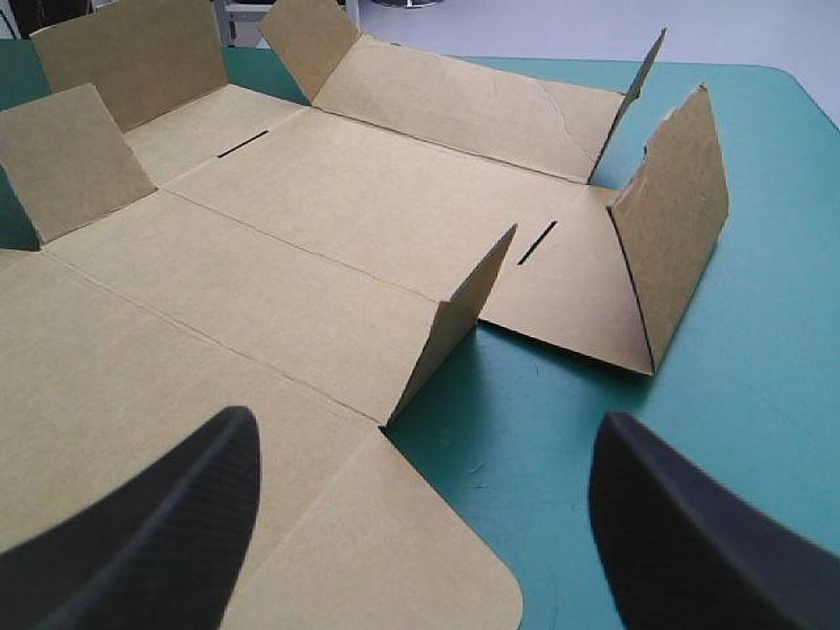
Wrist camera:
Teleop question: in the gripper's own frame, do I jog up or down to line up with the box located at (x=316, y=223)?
Move the gripper down.
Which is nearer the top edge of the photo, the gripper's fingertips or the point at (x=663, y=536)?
The gripper's fingertips are closer to the top edge than the point at (x=663, y=536).
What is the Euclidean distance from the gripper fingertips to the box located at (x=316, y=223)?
35.2 cm, roughly.
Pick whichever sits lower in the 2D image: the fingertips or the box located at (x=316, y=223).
In the 2D image, the fingertips appear lower than the box located at (x=316, y=223).
